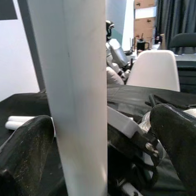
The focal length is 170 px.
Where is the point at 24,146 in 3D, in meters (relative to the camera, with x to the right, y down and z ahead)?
(-0.029, 0.019, 0.063)

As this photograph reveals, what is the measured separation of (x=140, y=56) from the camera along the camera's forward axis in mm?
910

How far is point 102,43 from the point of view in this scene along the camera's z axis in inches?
2.91

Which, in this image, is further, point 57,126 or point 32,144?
point 57,126

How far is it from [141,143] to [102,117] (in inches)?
2.37

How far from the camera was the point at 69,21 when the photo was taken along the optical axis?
6.1cm

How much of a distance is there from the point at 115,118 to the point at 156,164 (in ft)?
0.18

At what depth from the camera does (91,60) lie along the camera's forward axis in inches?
2.82

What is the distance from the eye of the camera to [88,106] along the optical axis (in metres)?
0.08

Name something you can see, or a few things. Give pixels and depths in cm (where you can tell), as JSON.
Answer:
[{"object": "dark chair", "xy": [185, 45]}, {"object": "white chair", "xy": [153, 67], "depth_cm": 89.1}, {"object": "leg", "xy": [78, 102], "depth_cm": 7.7}]

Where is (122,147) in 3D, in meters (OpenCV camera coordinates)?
(0.020, 0.041, 0.138)

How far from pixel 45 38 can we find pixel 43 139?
45 mm

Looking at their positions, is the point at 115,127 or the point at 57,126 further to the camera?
the point at 115,127

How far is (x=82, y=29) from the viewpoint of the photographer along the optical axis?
63 mm

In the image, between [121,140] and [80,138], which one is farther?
[121,140]

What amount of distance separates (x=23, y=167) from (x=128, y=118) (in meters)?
0.09

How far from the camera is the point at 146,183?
0.16 metres

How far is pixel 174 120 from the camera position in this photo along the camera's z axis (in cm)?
8.4
